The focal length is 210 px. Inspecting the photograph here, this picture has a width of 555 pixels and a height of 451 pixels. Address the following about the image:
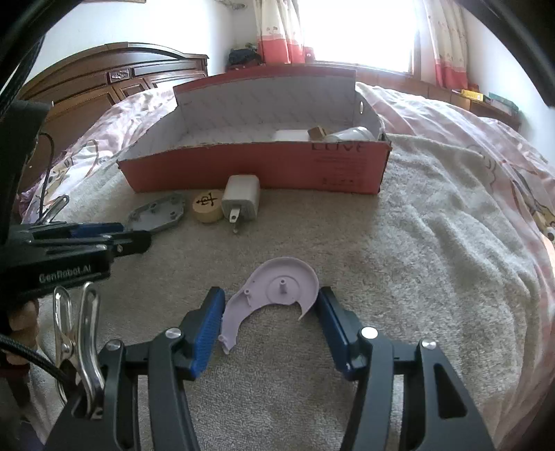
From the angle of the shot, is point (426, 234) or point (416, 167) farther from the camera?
point (416, 167)

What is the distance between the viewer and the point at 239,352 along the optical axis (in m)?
0.10

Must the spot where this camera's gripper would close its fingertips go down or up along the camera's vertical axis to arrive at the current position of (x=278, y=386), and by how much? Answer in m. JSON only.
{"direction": "down", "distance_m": 0.041}

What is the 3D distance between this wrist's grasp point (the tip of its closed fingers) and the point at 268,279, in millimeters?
11

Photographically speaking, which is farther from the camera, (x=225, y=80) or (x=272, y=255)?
(x=225, y=80)

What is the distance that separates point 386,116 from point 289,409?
42.7 cm

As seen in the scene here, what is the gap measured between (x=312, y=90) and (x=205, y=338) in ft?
1.00

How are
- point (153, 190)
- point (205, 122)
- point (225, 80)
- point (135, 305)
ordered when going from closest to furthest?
point (135, 305) → point (153, 190) → point (225, 80) → point (205, 122)

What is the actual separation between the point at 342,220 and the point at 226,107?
10.03 inches

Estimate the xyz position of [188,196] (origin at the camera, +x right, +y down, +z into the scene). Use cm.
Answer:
(-8.0, -4.1, 19.8)

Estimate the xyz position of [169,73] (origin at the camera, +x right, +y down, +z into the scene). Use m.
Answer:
(-0.737, -1.214, 1.097)

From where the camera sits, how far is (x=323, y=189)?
17.8 centimetres

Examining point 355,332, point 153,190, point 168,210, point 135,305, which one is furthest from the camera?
point 153,190

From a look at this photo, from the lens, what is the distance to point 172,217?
6.74 inches

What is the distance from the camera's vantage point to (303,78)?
0.22 metres

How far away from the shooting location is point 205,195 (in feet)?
0.58

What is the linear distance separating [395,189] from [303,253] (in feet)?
0.39

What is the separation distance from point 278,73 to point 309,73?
4.3 centimetres

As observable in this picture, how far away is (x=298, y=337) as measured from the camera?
0.11m

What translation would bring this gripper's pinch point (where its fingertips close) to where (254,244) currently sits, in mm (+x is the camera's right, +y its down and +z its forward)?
(-11, -31, 23)

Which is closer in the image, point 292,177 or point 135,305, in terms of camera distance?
point 135,305

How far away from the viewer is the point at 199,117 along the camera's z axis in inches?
11.62

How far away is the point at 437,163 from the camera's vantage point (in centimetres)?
19.4

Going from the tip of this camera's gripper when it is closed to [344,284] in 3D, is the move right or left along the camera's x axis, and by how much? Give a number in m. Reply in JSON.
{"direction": "right", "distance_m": 0.046}

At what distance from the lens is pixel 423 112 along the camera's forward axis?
0.28 m

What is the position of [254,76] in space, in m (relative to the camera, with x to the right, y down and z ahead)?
(-0.020, -0.224, 0.233)

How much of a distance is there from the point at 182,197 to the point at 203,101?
193 millimetres
